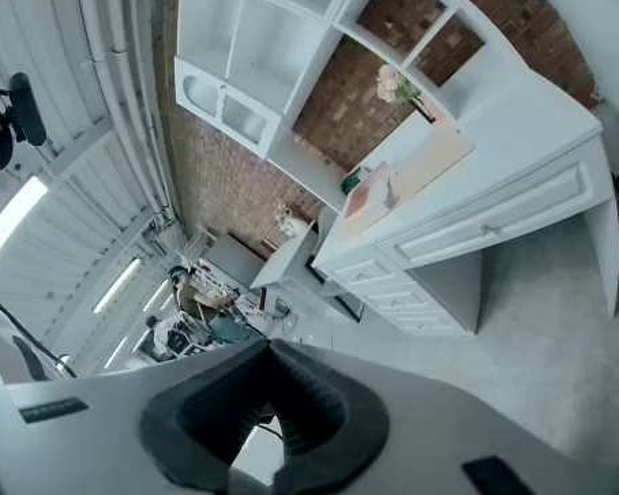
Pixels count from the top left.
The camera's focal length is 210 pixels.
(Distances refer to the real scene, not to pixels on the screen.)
The spot at pixel x=263, y=307 from the spot at pixel x=122, y=359, distance? Round it.

About 13 ft apart.

Estimate the distance that separates the spot at pixel x=119, y=306 and the spot at pixel x=132, y=149. Round it.

It's about 13 ft.

closest to cam between the spot at pixel x=119, y=306 and the spot at pixel x=430, y=300?

The spot at pixel x=430, y=300, by the look of it.

camera to the spot at pixel x=195, y=203 distance pls
Round it.

Maybe 9 ft.

Estimate the true distance between the spot at pixel x=195, y=203 and the spot at pixel x=430, y=300. Round it.

They're about 10 ft apart.

Find the depth of the spot at pixel x=132, y=149. Round it.

4 ft.

